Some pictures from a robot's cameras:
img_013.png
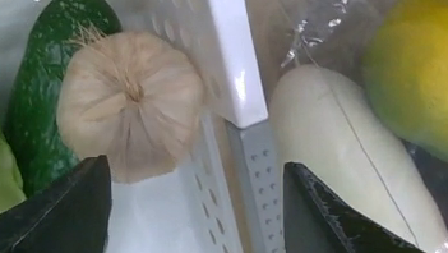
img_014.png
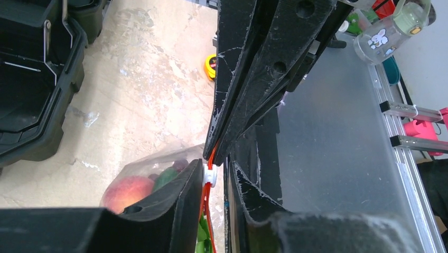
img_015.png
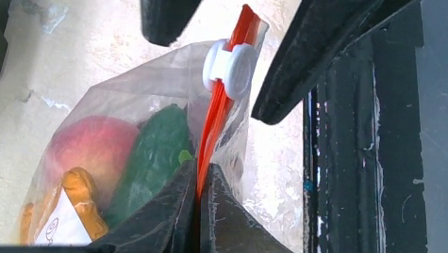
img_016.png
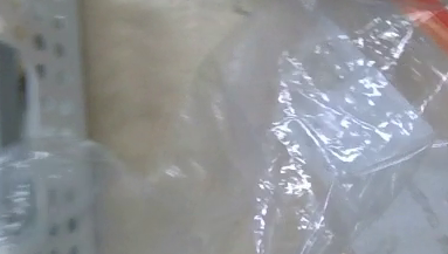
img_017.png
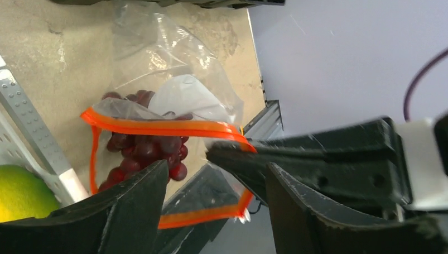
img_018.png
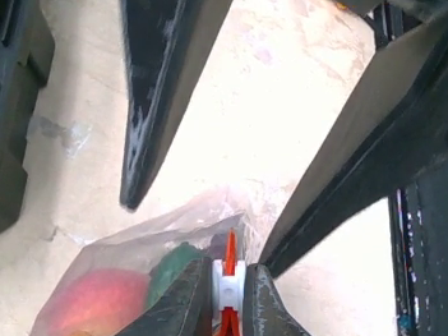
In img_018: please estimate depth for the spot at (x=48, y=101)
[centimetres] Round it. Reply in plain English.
Close to 45 cm.
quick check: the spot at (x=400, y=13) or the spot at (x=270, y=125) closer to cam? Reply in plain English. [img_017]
It's the spot at (x=400, y=13).
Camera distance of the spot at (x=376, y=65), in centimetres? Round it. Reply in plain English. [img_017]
Roughly 53 cm from the viewpoint.
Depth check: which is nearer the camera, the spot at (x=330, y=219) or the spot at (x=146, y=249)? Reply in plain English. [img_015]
Pretty sure it's the spot at (x=146, y=249).
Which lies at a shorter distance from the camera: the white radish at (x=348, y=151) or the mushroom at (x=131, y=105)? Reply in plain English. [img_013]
The mushroom, I think.
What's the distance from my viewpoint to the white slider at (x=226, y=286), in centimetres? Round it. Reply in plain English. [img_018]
It's 13 cm away.
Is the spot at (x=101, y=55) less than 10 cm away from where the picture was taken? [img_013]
No
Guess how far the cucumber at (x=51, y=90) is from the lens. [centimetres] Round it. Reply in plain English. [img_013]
I'd estimate 19 cm.
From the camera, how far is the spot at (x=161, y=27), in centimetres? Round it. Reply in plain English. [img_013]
The depth is 21 cm.
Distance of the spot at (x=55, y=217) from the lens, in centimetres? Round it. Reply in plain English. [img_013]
10 cm, roughly.
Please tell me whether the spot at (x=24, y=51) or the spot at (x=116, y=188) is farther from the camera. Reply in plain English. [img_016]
The spot at (x=116, y=188), by depth.
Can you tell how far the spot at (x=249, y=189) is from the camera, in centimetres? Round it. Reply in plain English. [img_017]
About 19 cm.
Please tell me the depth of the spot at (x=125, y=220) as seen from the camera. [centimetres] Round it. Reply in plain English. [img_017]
It's roughly 9 cm from the lens.
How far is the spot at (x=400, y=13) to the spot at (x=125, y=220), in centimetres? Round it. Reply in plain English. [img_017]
My estimate is 61 cm.
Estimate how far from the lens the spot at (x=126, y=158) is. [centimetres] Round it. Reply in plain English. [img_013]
Close to 18 cm.
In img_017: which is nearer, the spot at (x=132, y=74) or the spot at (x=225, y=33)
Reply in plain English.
The spot at (x=132, y=74) is closer to the camera.
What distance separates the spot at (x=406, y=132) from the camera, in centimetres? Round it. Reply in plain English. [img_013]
About 21 cm from the camera.
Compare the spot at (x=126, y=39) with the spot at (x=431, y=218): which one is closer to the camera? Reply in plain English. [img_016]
the spot at (x=431, y=218)
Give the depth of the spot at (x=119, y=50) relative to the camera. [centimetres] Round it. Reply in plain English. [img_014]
I'd say 46 cm.
